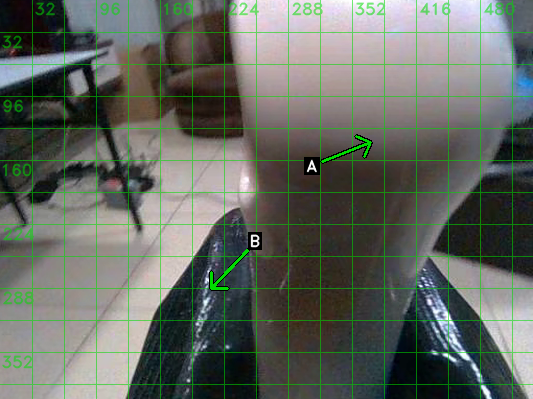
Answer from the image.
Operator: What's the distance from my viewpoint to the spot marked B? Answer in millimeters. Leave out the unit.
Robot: 62
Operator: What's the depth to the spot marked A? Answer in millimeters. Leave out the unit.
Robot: 51
